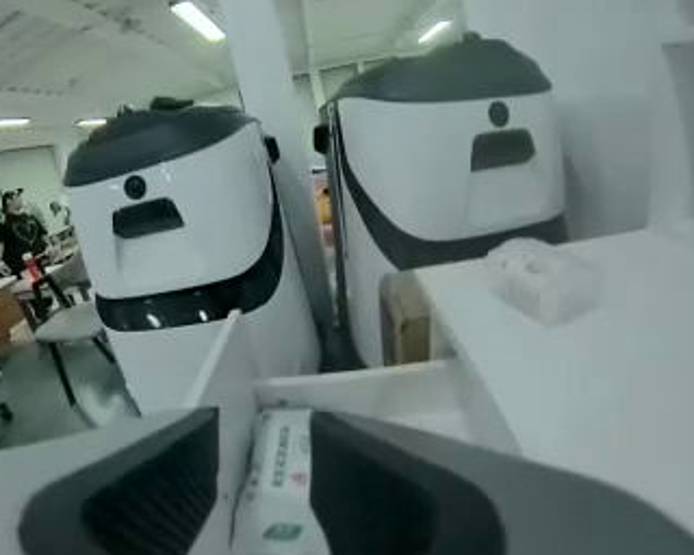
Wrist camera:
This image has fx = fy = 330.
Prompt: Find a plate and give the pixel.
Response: I can't spot any plate.

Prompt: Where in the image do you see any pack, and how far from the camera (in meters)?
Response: (276, 493), 0.301 m

